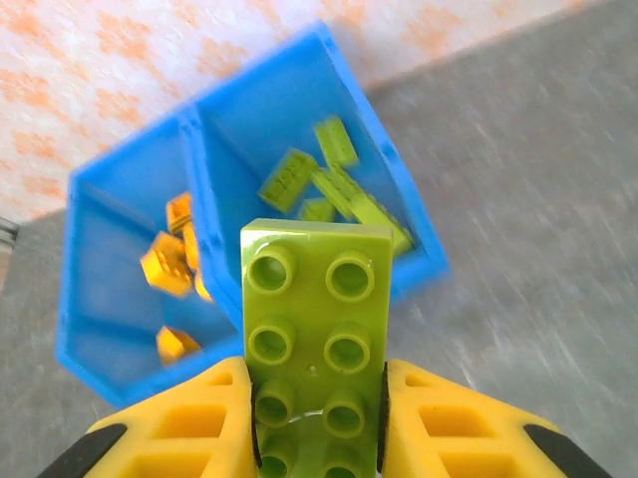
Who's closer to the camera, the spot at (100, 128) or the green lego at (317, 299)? The green lego at (317, 299).
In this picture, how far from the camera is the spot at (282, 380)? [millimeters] 84 mm.
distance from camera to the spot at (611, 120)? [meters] 0.330 m.
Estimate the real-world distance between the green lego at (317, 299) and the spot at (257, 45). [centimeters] 39.5 cm.
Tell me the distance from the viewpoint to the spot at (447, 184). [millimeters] 364 mm.
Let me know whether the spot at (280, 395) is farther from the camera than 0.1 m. No.
